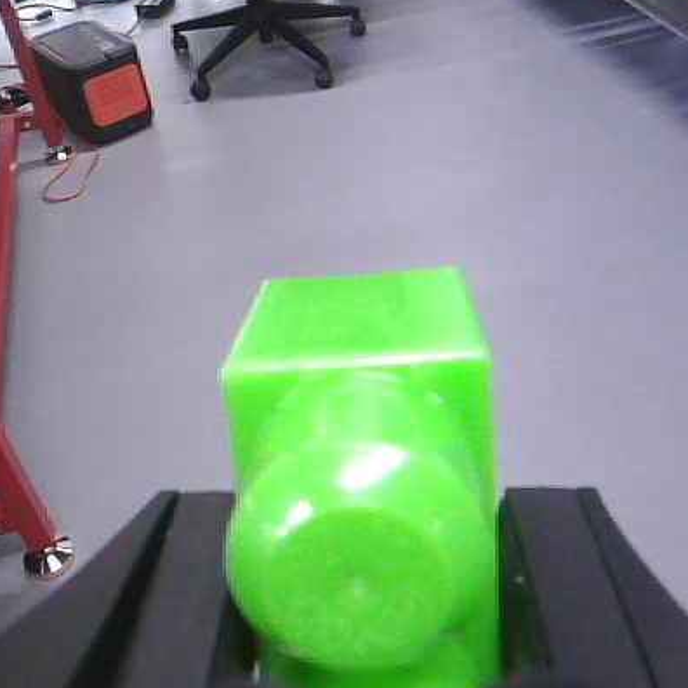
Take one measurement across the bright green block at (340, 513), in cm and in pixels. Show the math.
Physical span ≈ 2.8 cm
Edge pixels: (234, 516), (495, 511)
Apparent span = √((495 - 234)² + (516 - 511)²) = 261 px
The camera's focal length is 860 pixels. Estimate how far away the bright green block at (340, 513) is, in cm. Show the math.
Depth = focal length · physical span / apparent span = 860 · 2.8 / 261 = 9.2 cm
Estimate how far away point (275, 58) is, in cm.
277.2
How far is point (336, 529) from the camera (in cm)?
8.4
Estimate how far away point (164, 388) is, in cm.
169.6
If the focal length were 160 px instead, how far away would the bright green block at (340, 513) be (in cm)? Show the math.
Depth = focal length · physical span / apparent span = 160 · 2.8 / 261 = 1.7 cm
